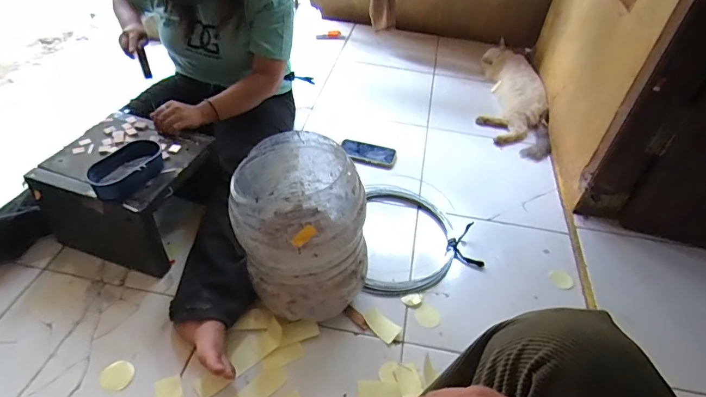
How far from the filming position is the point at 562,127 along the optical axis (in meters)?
1.262

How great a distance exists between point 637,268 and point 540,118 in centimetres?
54.5

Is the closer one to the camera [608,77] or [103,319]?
[103,319]

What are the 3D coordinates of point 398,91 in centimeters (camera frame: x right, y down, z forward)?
(15.6, -36.9, 149.8)

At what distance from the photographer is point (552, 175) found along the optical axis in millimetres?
1258

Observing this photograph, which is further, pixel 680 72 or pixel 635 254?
pixel 635 254

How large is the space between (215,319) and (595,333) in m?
0.660

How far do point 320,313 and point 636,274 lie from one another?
30.32 inches

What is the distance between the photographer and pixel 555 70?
1300mm

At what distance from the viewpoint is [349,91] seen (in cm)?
146.3

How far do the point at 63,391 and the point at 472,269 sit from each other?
0.844 metres

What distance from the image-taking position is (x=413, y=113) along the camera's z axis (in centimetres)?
142.9

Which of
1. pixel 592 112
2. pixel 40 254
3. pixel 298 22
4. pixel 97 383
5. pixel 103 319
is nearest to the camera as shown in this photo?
pixel 97 383

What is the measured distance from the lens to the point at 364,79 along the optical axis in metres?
1.515

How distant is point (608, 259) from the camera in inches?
41.85

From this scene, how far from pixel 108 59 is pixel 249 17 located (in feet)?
2.674

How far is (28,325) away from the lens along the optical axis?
32.95 inches

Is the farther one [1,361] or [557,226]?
[557,226]

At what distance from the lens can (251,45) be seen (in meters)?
1.045

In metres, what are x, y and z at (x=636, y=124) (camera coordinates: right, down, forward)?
(0.612, -0.160, 0.935)

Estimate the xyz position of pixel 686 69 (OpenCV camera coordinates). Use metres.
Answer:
(0.677, -0.261, 0.881)

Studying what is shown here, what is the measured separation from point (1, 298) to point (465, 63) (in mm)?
1567

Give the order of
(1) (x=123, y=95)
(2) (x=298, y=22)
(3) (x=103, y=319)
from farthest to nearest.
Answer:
(2) (x=298, y=22), (1) (x=123, y=95), (3) (x=103, y=319)
